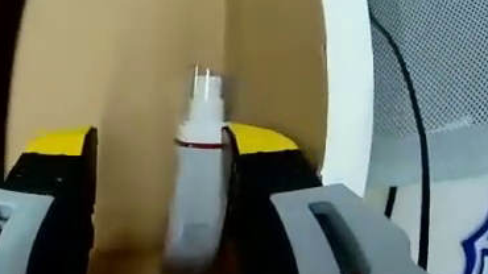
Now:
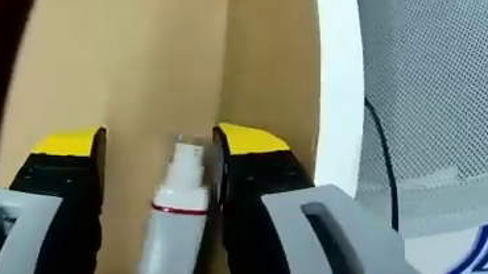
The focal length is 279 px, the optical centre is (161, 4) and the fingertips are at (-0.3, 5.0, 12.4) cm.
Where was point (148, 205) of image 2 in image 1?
[173, 142]
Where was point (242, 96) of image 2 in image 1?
[247, 53]
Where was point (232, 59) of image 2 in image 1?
[233, 5]
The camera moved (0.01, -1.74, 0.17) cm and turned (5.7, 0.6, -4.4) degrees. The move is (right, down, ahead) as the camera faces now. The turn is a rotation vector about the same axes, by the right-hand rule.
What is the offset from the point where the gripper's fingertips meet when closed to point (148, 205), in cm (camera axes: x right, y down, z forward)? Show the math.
Same point in image 1: (173, 142)
Lens distortion: too large to triangulate
Estimated depth ≈ 12.8 cm
Right of the camera ≈ -0.7 cm
Down from the camera ≈ 11.4 cm
Offset = (right, down, depth) - fingertips = (-0.7, 11.4, 12.8) - (-0.3, 5.0, 12.4) = (-0.4, 6.4, 0.4) cm
Would the fingertips close on that exact spot? no
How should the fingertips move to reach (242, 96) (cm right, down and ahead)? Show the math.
Same point in image 1: (247, 53)
Lens distortion: too large to triangulate
Estimated depth ≈ 13.6 cm
Right of the camera ≈ 4.2 cm
Down from the camera ≈ 4.8 cm
Offset = (right, down, depth) - fingertips = (4.2, 4.8, 13.6) - (-0.3, 5.0, 12.4) = (4.5, -0.2, 1.2) cm
Would the fingertips close on that exact spot? maybe
